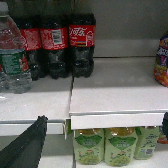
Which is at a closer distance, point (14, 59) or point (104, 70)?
point (14, 59)

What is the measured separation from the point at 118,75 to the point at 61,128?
0.853 feet

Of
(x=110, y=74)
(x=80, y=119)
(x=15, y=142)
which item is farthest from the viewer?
(x=110, y=74)

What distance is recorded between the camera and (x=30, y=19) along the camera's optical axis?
0.377 m

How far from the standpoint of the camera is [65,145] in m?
0.536

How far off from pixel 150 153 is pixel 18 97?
429 mm

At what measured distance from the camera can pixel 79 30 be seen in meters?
0.370

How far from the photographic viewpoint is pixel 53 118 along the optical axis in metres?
0.307

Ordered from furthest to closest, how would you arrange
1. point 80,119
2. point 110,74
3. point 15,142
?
point 110,74
point 80,119
point 15,142

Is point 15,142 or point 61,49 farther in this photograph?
point 61,49

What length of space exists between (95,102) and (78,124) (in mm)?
65

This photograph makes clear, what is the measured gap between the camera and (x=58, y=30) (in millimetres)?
377

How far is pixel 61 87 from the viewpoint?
0.424m

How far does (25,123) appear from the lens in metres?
0.309

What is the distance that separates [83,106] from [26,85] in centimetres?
18.1

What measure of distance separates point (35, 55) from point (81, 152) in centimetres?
31.9

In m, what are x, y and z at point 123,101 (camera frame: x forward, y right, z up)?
(0.327, 0.094, -0.042)

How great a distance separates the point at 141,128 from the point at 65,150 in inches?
11.55

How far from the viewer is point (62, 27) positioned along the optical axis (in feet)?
1.247

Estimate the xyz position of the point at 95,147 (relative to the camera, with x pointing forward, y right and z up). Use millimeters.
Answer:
(406, 35, -188)

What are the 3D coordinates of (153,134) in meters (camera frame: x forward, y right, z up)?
(0.386, 0.199, -0.144)

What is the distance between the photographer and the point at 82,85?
1.349 feet
